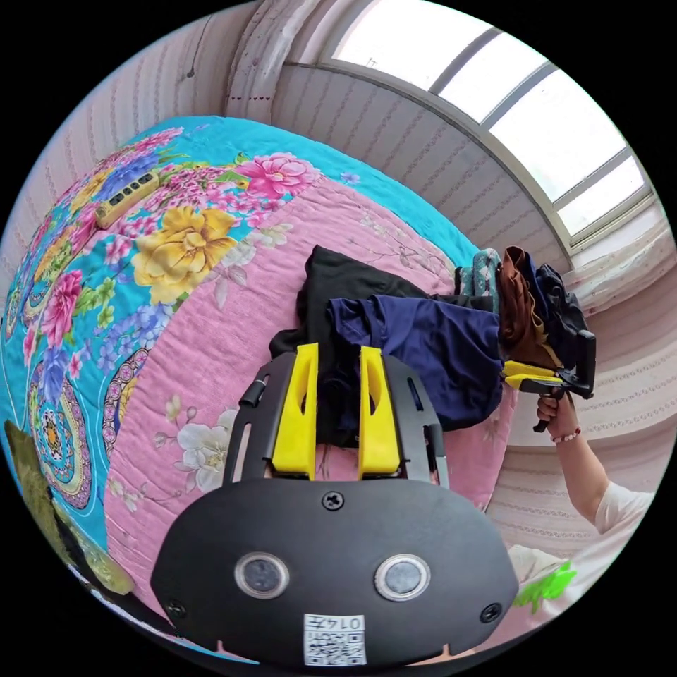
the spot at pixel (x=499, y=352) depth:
27.2 cm
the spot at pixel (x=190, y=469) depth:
18.9 cm
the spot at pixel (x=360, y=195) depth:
43.6 cm
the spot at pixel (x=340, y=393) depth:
21.0 cm
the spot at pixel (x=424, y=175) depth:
81.1 cm
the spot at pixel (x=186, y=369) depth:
22.0 cm
